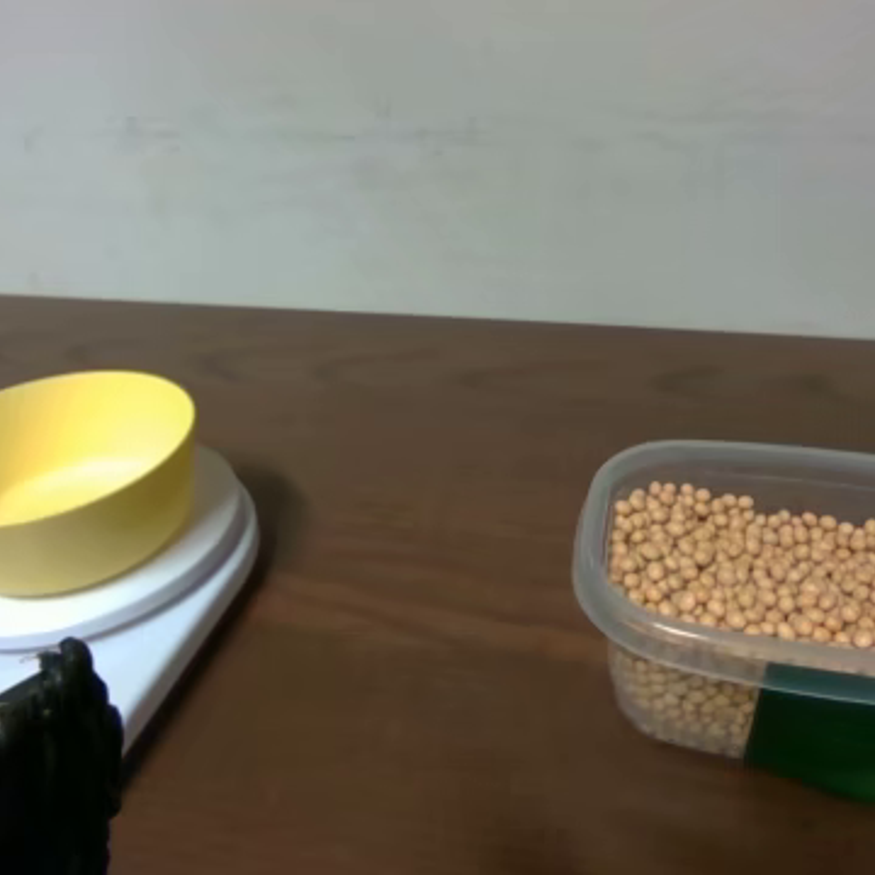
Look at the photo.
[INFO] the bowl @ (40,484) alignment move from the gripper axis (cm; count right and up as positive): [-20.7, -10.1]
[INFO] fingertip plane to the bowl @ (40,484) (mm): 247
